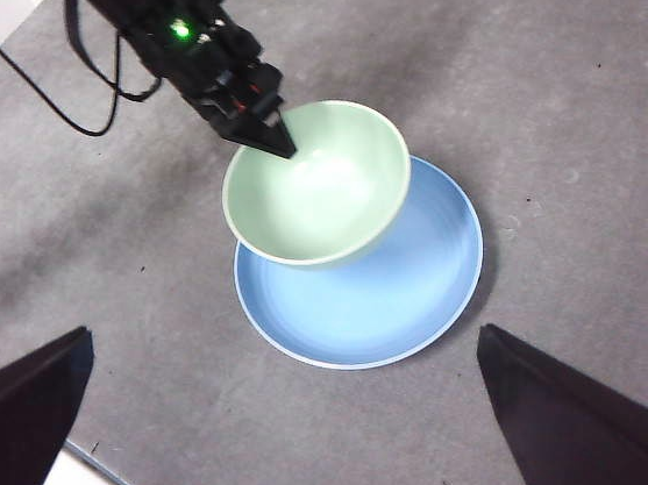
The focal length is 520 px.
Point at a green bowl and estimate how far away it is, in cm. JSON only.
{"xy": [311, 209], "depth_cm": 41.3}
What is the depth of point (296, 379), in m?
0.401
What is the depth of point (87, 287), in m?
0.503
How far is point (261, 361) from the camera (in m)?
0.416
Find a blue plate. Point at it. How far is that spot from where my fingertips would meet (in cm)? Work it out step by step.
Where the fingertips would meet: pixel (289, 343), depth ≈ 12.3 cm
Blue plate: pixel (367, 312), depth ≈ 40.8 cm
Ahead = object depth − fingertip depth = 40.8 − 12.3 = 28.5 cm
Right of the fingertips ≈ 6.3 cm
Down from the fingertips ≈ 4.5 cm
Total distance = √(ahead² + right² + down²) = √(28.5² + 6.3² + 4.5²) = 29.5 cm
